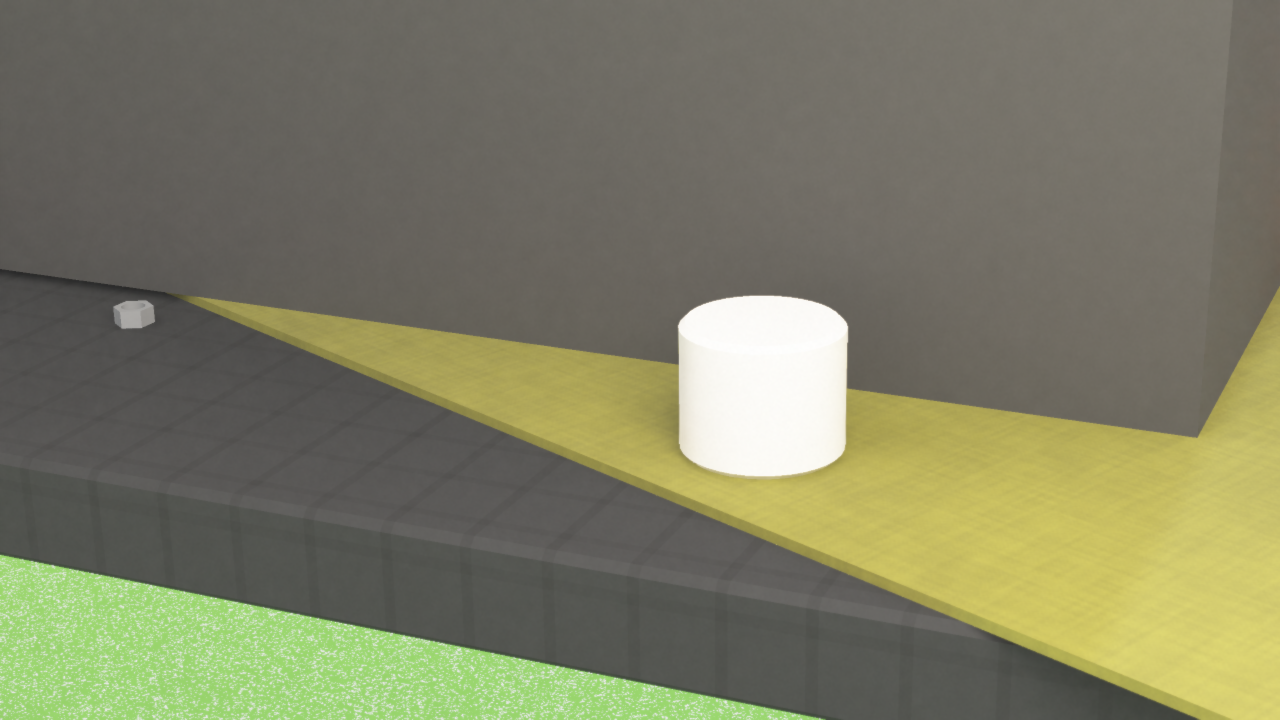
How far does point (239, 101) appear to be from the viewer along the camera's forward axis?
1.853ft

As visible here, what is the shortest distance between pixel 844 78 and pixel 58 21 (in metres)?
0.233

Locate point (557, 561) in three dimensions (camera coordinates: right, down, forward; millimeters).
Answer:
(-17, 42, 433)

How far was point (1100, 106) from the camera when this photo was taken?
0.466 m

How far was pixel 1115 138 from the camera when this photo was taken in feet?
1.530

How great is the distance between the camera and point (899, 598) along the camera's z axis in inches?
16.18

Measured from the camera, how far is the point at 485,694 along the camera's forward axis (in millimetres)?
2277

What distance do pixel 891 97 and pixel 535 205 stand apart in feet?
0.334

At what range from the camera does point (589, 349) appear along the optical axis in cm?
54.3

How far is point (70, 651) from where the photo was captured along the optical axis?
7.833 ft

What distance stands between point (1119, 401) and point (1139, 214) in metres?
0.046

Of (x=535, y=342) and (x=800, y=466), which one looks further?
(x=535, y=342)

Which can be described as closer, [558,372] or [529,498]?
[529,498]

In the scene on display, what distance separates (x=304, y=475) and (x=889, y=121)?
159 mm

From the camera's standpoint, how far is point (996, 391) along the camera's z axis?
498mm

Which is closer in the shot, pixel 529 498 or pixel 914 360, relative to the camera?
pixel 529 498

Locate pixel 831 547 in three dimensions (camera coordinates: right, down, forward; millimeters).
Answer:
(40, 39, 428)

